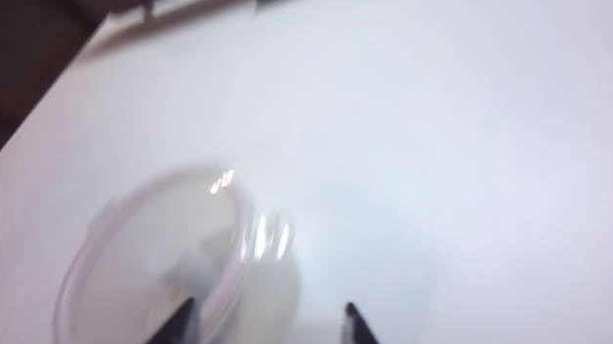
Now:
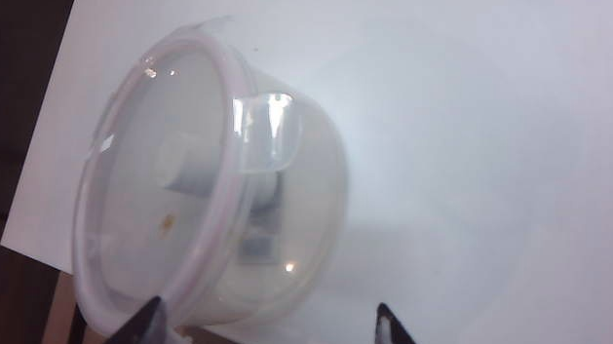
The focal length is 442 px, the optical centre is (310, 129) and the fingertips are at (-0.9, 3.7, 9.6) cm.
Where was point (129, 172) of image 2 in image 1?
[118, 264]
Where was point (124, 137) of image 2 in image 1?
[115, 236]
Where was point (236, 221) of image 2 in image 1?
[235, 295]
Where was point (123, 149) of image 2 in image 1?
[113, 245]
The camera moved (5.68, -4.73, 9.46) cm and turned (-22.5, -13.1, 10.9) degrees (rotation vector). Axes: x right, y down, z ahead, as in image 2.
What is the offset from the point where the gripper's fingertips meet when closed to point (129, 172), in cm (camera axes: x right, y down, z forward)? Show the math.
Same point in image 1: (118, 264)
Lens distortion: small
Corrected for the turn = (118, 264) rotated by (22.5, 13.1, -10.9) degrees = (245, 105)
Parallax in x = 245 - 129 = 116 px
Pixels from centre = 245 - 310 = -65 px
Depth = (focal length × move right - pixels from centre × move ahead) / parallax = (442 × 5.68 - (-65) × 9.46) / 116 = (2510.56 - (-614.9)) / 116 = 3125.46 / 116 = 26.9 cm
Right of the camera = (x - centre x) × depth / focal length = (129 - 310) × 26.9 / 442 = -11.0 cm
Down from the camera = (y - centre y) × depth / focal length = (172 - 129) × 26.9 / 442 = 2.6 cm
From the fingertips = (right, down, depth) - fingertips = (-11.0, 2.6, 26.9) - (-0.9, 3.7, 9.6) = (-10.1, -1.1, 17.3) cm
Is that point where the fingertips would close? no
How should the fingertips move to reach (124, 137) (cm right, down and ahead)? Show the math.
Same point in image 1: (115, 236)
Lens distortion: small
Corrected for the turn = (115, 236) rotated by (22.5, 13.1, -10.9) degrees = (236, 82)
Parallax in x = 236 - 124 = 112 px
Pixels from centre = 236 - 310 = -74 px
Depth = (focal length × move right - pixels from centre × move ahead) / parallax = (442 × 5.68 - (-74) × 9.46) / 112 = (2510.56 - (-700.04)) / 112 = 3210.6 / 112 = 28.7 cm
Right of the camera = (x - centre x) × depth / focal length = (124 - 310) × 28.7 / 442 = -12.1 cm
Down from the camera = (y - centre y) × depth / focal length = (137 - 129) × 28.7 / 442 = 0.5 cm
From the fingertips = (right, down, depth) - fingertips = (-12.1, 0.5, 28.7) - (-0.9, 3.7, 9.6) = (-11.2, -3.2, 19.1) cm
Is that point where the fingertips would close? no
